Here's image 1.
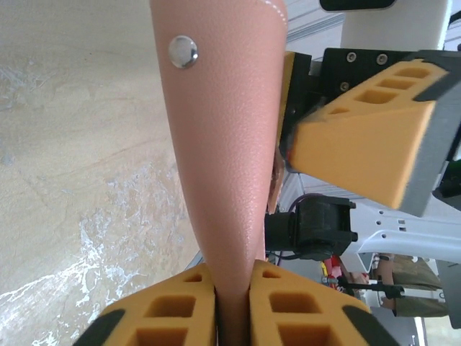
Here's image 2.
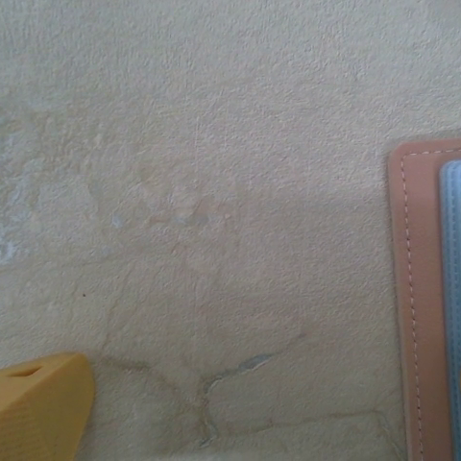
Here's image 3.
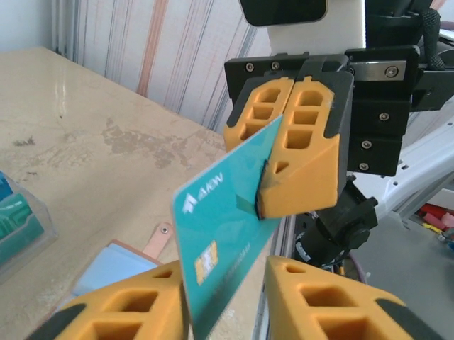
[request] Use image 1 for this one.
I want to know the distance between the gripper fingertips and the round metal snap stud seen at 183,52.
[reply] 0.069 m
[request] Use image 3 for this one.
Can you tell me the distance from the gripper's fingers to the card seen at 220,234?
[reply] 0.018 m
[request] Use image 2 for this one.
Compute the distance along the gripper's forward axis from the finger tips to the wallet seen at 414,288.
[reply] 0.012 m
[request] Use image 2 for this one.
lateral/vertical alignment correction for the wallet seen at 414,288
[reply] 0.037 m right, 0.015 m up
